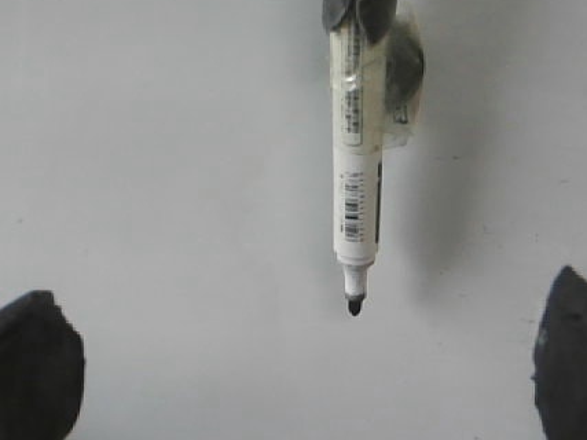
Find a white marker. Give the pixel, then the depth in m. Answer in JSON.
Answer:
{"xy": [358, 151], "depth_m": 0.197}

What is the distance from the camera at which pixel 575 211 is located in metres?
0.217

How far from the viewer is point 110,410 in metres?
0.290

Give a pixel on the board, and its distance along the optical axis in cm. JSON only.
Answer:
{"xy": [114, 96], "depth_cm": 23.1}

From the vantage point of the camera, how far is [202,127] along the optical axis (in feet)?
0.753

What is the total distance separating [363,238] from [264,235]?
1.76 inches

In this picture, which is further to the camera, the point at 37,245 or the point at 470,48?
the point at 37,245

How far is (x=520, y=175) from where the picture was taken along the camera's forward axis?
21.6cm

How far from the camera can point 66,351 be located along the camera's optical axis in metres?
0.113

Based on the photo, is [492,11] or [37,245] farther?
[37,245]

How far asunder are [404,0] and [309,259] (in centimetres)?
9.4

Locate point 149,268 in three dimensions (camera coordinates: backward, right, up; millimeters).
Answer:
(-257, -54, -18)

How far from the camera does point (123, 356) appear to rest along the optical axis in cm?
27.7

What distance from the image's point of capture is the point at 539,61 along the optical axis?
0.657 feet

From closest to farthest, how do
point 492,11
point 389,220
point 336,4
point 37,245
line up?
point 336,4 → point 492,11 → point 389,220 → point 37,245

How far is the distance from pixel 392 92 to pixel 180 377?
0.149 meters

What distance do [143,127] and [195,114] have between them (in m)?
0.020

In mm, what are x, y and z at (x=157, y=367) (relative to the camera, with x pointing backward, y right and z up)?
(-276, -54, -59)

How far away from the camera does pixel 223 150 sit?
0.760ft
